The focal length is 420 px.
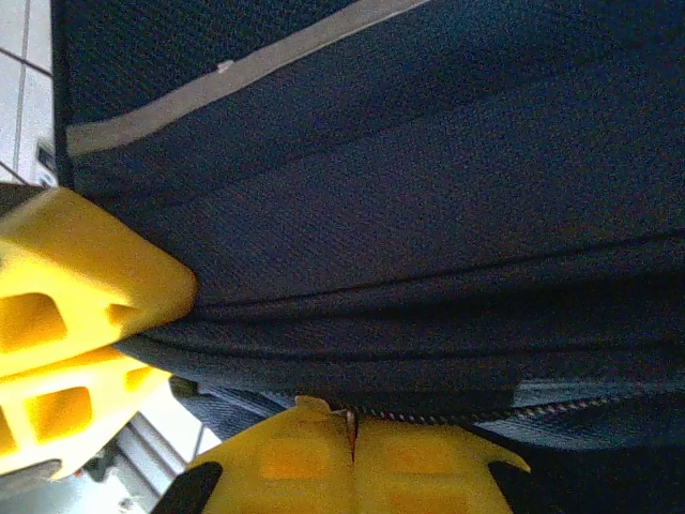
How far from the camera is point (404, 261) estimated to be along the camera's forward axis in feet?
0.260

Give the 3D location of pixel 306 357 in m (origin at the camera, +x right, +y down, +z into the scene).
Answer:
(-0.007, 0.018, 0.079)

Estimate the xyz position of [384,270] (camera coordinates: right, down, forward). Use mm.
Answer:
(8, 2, 80)

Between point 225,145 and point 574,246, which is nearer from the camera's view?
point 574,246

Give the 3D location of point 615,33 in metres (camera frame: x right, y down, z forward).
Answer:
(0.040, -0.033, 0.061)

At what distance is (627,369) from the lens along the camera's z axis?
0.064 m

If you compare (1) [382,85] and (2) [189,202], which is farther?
(2) [189,202]

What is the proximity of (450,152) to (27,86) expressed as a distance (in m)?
0.423

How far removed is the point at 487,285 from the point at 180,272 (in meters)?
0.066

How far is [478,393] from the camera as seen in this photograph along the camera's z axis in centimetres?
7.3

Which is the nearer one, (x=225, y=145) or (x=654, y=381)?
(x=654, y=381)

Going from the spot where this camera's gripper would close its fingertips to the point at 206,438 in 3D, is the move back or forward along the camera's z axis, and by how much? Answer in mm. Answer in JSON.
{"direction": "forward", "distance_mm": 178}

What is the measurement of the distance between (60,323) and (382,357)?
0.062 metres

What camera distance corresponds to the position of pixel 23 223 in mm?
73

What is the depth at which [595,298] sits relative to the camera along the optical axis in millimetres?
70

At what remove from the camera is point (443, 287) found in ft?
0.252

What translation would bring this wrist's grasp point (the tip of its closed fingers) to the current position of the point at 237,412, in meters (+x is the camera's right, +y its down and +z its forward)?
(-0.029, 0.004, 0.015)

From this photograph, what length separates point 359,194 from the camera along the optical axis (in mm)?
83

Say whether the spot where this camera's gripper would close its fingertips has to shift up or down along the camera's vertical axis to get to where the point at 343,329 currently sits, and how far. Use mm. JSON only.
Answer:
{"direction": "up", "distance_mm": 22}

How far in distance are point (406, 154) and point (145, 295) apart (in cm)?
5.8

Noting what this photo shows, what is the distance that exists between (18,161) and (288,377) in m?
0.430

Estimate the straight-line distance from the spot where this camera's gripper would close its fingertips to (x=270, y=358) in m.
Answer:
0.026

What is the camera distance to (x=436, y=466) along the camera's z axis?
0.209ft

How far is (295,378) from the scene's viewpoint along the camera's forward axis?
0.254 ft
